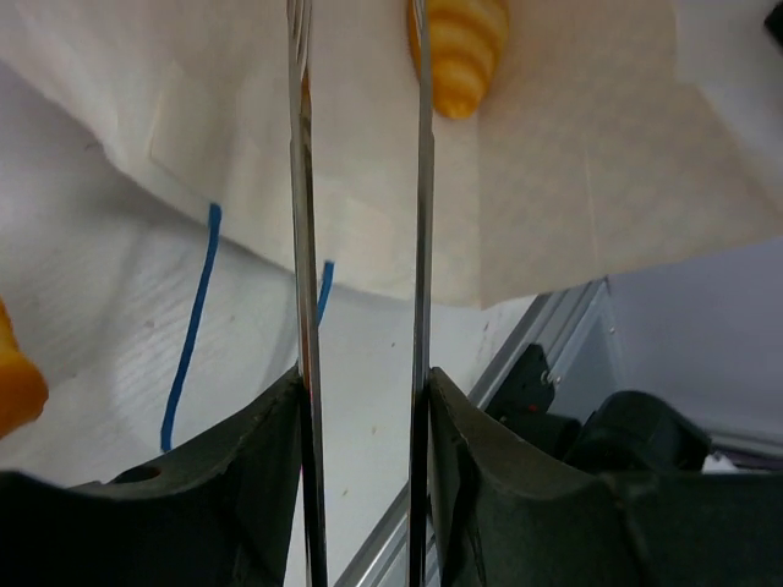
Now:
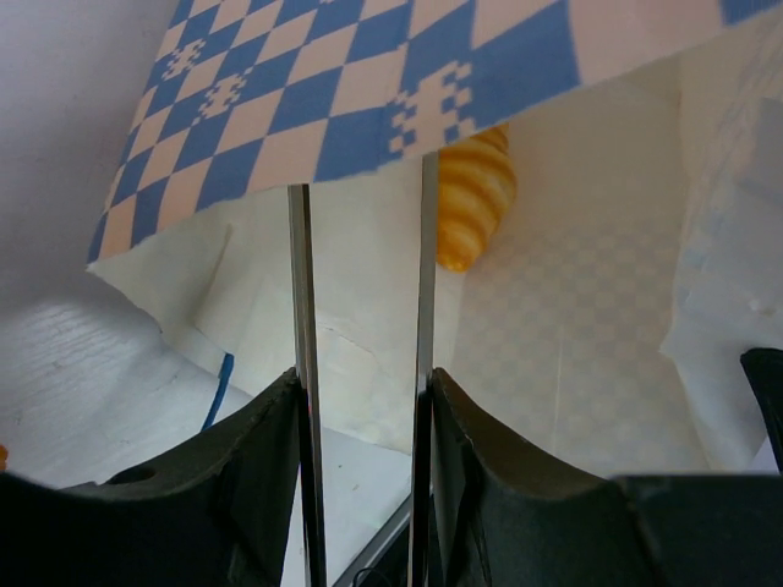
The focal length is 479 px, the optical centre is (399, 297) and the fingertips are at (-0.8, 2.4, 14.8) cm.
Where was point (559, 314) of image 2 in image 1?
[578, 123]
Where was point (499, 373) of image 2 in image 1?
[527, 203]
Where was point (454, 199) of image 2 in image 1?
[439, 37]
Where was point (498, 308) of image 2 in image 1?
[515, 142]
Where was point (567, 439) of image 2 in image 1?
[606, 237]
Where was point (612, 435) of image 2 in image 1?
[655, 218]
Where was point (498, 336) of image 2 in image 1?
[520, 170]
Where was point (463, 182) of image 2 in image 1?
[444, 16]
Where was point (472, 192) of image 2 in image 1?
[456, 23]
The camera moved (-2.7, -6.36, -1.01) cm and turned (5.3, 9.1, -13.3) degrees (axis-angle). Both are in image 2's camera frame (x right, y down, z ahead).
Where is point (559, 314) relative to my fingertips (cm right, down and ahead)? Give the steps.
Match in image 1: (578, 123)
Lens distortion: small
Corrected for the turn = (578, 123) rotated by (-5.3, -9.1, 13.3) degrees = (520, 212)
Disparity in y = 212 - 314 = -102 px
Pixels from centre = 212 - 297 = -85 px
Depth = (focal length * move down - pixels from centre * move ahead) / disparity = (479 * (-6.36) - (-85) * (-1.01)) / (-102) = (-3046.44 - 85.85) / (-102) = -3132.29 / (-102) = 30.7 cm
Right of the camera = (x - centre x) * depth / focal length = (559 - 399) * 30.7 / 479 = 10.3 cm
Down from the camera = (y - centre y) * depth / focal length = (314 - 297) * 30.7 / 479 = 1.1 cm
From the fingertips = (right, down, depth) - fingertips = (10.3, 1.1, 30.7) - (-0.8, 2.4, 14.8) = (11.1, -1.3, 15.9) cm
Between the fingers? no
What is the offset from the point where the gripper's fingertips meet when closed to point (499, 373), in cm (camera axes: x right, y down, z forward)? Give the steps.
Match in image 1: (527, 203)
Lens distortion: small
Corrected for the turn = (527, 203) rotated by (-5.3, -9.1, 13.3) degrees = (460, 272)
Disparity in y = 272 - 373 = -101 px
Pixels from centre = 272 - 297 = -25 px
Depth = (focal length * move down - pixels from centre * move ahead) / disparity = (479 * (-6.36) - (-25) * (-1.01)) / (-101) = (-3046.44 - 25.25) / (-101) = -3071.69 / (-101) = 30.4 cm
Right of the camera = (x - centre x) * depth / focal length = (499 - 399) * 30.4 / 479 = 6.3 cm
Down from the camera = (y - centre y) * depth / focal length = (373 - 297) * 30.4 / 479 = 4.8 cm
From the fingertips = (right, down, depth) - fingertips = (6.3, 4.8, 30.4) - (-0.8, 2.4, 14.8) = (7.1, 2.4, 15.6) cm
Between the fingers? no
